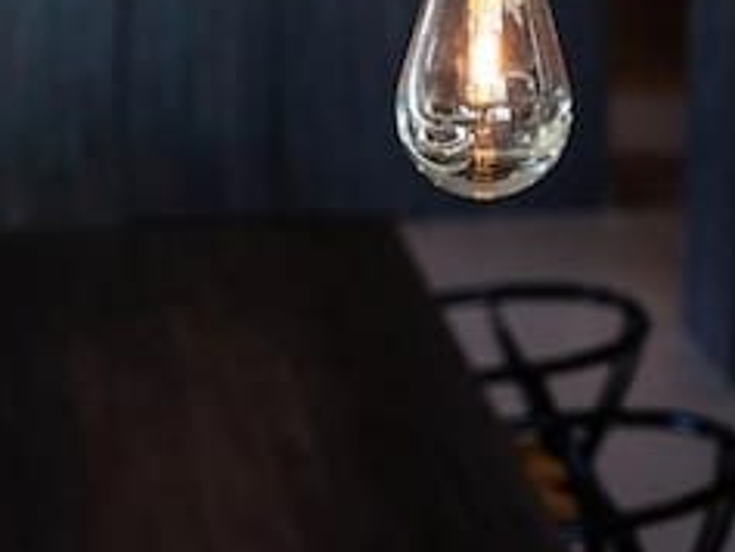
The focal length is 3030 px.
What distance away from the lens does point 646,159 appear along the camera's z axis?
374 inches

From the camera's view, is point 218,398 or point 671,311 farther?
point 671,311

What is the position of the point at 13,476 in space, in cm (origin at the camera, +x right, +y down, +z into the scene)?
(-50, 28, 427)

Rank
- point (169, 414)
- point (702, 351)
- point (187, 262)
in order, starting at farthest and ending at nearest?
point (702, 351), point (187, 262), point (169, 414)

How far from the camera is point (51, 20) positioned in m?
8.46

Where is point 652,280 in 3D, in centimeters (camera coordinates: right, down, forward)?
(77, 1, 817)

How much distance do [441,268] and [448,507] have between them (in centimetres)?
424

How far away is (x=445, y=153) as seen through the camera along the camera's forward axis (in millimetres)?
2060

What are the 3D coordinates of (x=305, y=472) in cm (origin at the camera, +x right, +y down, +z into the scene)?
(-9, 28, 427)

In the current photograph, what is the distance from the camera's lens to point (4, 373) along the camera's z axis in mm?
4782

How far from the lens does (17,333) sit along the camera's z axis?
502 centimetres

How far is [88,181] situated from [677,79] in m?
2.76

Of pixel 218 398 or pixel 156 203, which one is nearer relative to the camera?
pixel 218 398

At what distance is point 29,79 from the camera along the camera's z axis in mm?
8508

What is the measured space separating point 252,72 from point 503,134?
21.6 feet

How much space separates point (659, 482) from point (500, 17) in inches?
191

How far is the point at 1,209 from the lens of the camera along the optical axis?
8.60 meters

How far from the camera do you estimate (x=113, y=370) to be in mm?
4795

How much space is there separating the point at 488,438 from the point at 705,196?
3141mm

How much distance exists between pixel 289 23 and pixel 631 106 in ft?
6.51

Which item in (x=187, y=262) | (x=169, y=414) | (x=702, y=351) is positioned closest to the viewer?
(x=169, y=414)

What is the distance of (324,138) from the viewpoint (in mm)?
8658

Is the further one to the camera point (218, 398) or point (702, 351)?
point (702, 351)
